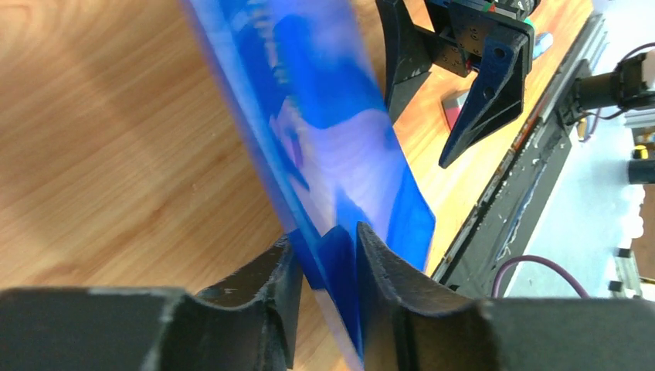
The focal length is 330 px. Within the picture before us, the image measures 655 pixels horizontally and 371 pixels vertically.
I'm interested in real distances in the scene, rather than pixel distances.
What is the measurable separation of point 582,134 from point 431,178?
50.6cm

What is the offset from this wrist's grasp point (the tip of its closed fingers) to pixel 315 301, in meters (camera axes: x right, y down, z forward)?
(-0.014, 0.078, 0.134)

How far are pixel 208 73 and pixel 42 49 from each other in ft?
0.288

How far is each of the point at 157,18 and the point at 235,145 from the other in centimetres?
9.4

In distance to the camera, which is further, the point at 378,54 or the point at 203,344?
the point at 378,54

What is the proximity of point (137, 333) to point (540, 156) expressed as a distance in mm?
652

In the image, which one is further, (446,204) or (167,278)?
(446,204)

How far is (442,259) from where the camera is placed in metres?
0.402

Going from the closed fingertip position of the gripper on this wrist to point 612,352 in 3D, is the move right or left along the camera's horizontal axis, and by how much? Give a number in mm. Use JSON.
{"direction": "right", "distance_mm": 28}

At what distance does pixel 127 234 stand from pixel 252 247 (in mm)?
83

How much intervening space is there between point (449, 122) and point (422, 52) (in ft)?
0.392

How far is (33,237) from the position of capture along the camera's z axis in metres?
0.176

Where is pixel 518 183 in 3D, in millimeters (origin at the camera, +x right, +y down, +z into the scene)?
(287, -8, 515)

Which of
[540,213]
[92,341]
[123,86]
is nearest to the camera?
[92,341]

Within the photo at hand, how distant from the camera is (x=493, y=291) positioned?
0.458 meters

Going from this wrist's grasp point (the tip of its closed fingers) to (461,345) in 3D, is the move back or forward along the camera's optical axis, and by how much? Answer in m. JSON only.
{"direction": "back", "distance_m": 0.114}

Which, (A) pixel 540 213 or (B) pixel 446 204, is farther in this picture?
(A) pixel 540 213

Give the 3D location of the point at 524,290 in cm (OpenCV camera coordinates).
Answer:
(30.2, 16.0, 52.3)

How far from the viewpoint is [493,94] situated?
23.1 centimetres

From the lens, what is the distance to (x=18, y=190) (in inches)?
6.81

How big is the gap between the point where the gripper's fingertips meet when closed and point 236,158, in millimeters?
124

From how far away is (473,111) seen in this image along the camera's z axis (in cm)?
24.6

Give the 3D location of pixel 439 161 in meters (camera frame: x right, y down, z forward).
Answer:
(0.089, -0.023, 0.279)

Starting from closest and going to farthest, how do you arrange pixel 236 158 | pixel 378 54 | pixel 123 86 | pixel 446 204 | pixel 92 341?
pixel 92 341 < pixel 123 86 < pixel 236 158 < pixel 378 54 < pixel 446 204

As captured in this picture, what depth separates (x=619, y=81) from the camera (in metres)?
0.583

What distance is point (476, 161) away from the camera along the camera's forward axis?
0.442 meters

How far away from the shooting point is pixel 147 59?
209mm
